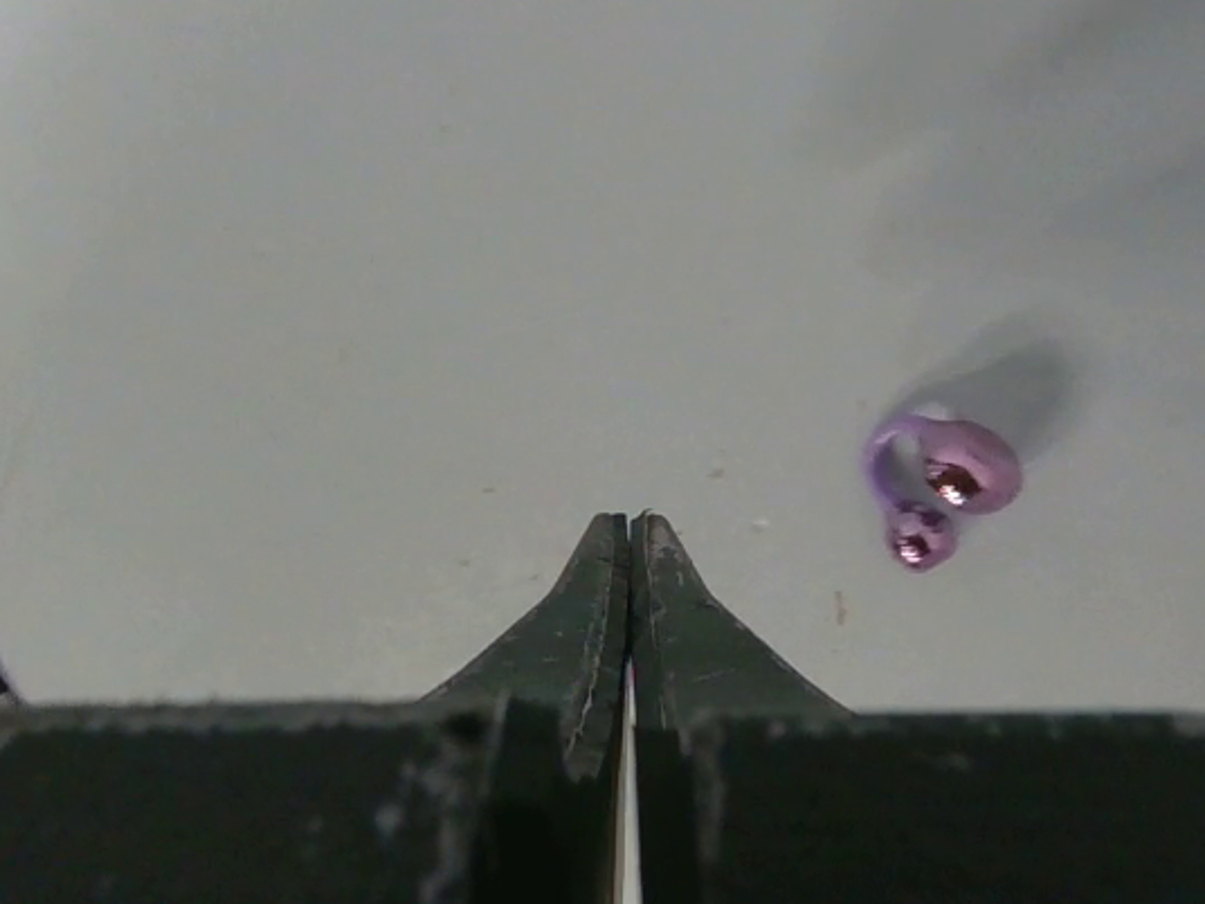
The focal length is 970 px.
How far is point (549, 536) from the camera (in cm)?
21.2
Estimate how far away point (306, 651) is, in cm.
24.7
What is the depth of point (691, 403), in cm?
19.2
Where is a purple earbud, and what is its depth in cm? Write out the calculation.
Location: (940, 462)
Endpoints: (886, 516), (985, 428)
Size in the image = √((985 − 886)² + (516 − 428)²) = 132 px
Physical size ≈ 2.5 cm
Distance = focal length × physical size / size in the image = 970 × 2.5 / 132 = 18.4 cm
